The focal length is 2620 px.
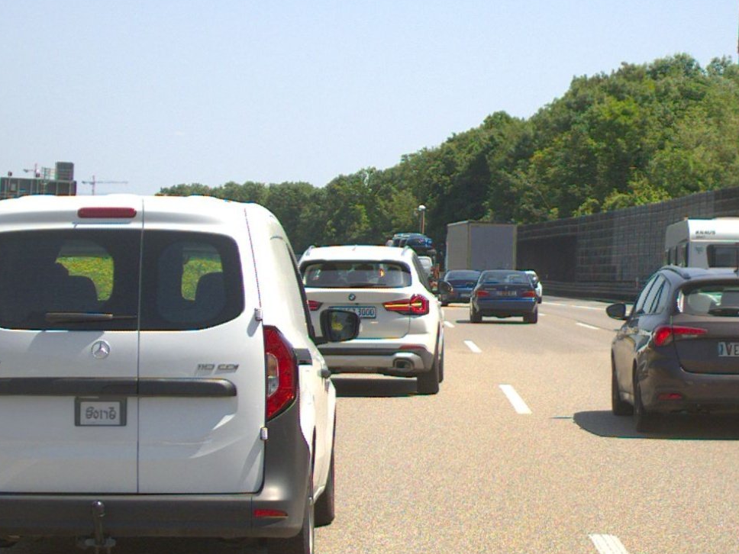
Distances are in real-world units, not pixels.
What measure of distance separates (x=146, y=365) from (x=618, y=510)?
20.0ft

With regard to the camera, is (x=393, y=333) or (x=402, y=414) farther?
(x=393, y=333)

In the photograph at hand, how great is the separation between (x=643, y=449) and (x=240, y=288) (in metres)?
11.1

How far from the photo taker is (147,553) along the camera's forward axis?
34.9 feet

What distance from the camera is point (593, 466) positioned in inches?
778

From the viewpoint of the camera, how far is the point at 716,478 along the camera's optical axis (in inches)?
745

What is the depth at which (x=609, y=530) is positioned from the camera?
49.4ft

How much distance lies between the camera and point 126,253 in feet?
35.5

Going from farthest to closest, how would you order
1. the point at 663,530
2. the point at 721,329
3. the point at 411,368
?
the point at 411,368
the point at 721,329
the point at 663,530

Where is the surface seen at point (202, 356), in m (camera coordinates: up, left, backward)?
(-0.32, 0.68, -10.74)

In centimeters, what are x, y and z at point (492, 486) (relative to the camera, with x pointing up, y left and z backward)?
(-144, -85, -1804)

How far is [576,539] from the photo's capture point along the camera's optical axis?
1453 cm

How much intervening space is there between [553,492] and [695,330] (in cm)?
489

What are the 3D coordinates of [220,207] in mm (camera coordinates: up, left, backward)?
(299, 645, -11301)

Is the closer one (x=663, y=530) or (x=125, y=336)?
(x=125, y=336)

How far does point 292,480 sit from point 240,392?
433 millimetres

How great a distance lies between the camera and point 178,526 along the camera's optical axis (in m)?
10.6

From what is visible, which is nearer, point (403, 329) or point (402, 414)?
point (402, 414)

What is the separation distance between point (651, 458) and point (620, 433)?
318 cm

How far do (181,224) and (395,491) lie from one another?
22.8ft

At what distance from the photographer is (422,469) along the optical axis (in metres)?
19.4

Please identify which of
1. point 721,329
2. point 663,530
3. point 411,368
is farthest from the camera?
point 411,368

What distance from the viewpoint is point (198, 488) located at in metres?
10.7
